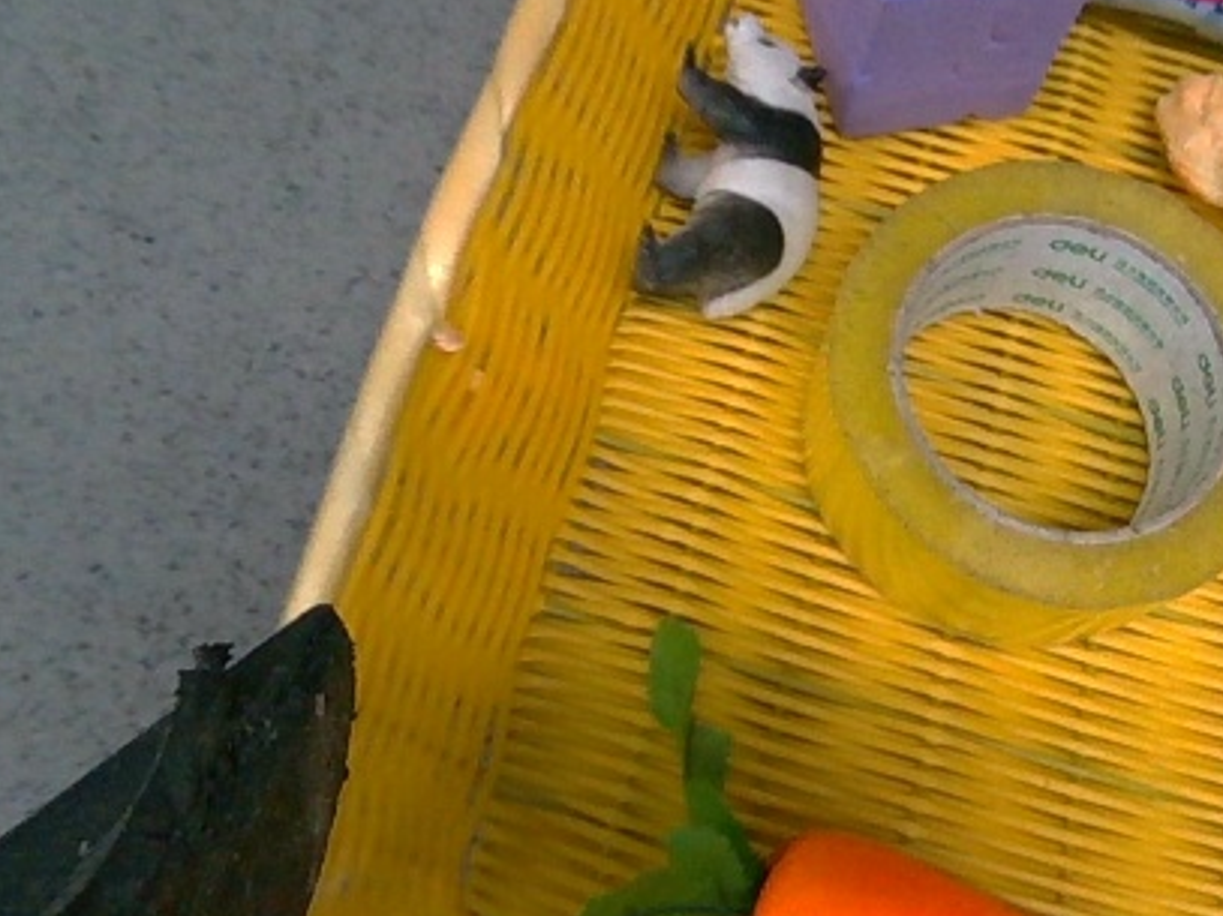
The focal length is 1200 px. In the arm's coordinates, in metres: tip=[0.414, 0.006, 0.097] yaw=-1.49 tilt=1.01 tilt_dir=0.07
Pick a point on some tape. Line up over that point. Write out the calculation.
Tape: pixel (1083, 247)
Going straight down, the gripper lands at: (745, 896)
Error right in the picture ~ 0.079 m
Error up in the picture ~ 0.149 m
Picture right, in the arm's axes = (cos(yaw), sin(yaw)) = (cos(-1.49), sin(-1.49)) = (0.081, -0.997)
Picture up, in the arm's axes = (-sin(yaw), cos(yaw)) = (0.997, 0.081)
Move = error right * picture right + error up * picture up = 0.079 * (0.081, -0.997) + 0.149 * (0.997, 0.081) = (0.155, -0.067) m
Goal = tip + move = (0.414, 0.006) + (0.155, -0.067) = (0.569, -0.061) m
Length of the move = sqrt(0.155**2 + (-0.067)**2) = 0.169 m
Lined up before moving (within 0.02 m)? 0.169 >= 0.02, so no
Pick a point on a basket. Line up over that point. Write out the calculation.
Basket: pixel (569, 467)
Going straight down, the gripper lands at: (745, 896)
Error right in the picture ~ -0.045 m
Error up in the picture ~ 0.103 m
Picture right, in the arm's axes = (cos(yaw), sin(yaw)) = (cos(-1.49), sin(-1.49)) = (0.081, -0.997)
Picture up, in the arm's axes = (-sin(yaw), cos(yaw)) = (0.997, 0.081)
Move = error right * picture right + error up * picture up = -0.045 * (0.081, -0.997) + 0.103 * (0.997, 0.081) = (0.099, 0.053) m
Goal = tip + move = (0.414, 0.006) + (0.099, 0.053) = (0.513, 0.059) m
Length of the move = sqrt(0.099**2 + 0.053**2) = 0.112 m
Lined up before moving (within 0.02 m)? 0.112 >= 0.02, so no
